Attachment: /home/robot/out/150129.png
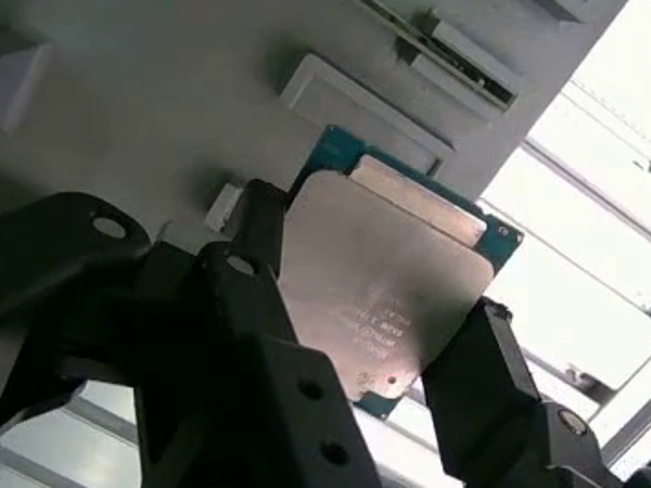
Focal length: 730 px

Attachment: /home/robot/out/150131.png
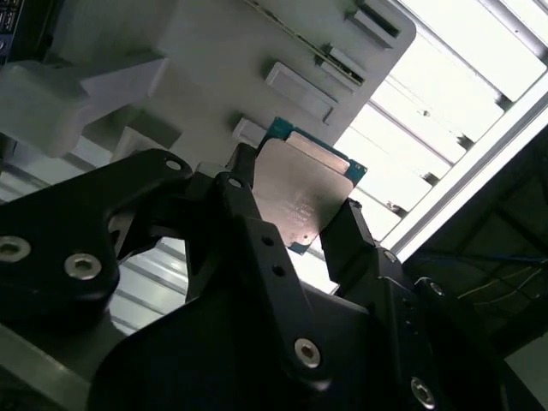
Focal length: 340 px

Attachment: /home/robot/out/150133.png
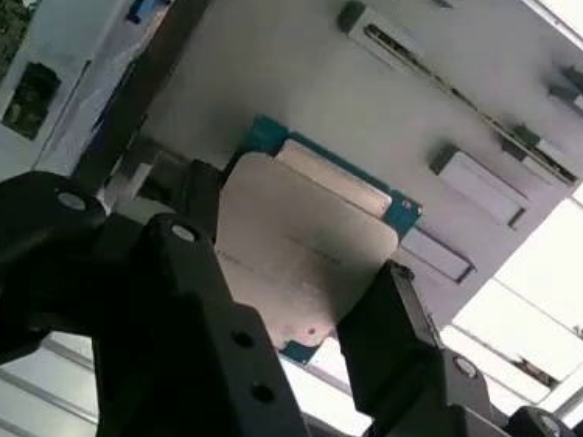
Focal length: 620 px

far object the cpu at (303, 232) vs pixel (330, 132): Pixel (330, 132)
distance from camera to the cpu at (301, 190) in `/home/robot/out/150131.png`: 0.14 metres
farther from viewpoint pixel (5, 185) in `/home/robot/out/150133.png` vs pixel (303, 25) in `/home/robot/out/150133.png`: Pixel (303, 25) in `/home/robot/out/150133.png`
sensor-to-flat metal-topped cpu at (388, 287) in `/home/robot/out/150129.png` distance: 0.14 metres
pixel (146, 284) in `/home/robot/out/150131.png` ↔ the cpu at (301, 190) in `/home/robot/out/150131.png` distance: 0.27 metres
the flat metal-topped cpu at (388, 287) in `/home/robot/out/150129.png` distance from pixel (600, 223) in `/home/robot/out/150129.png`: 0.15 metres
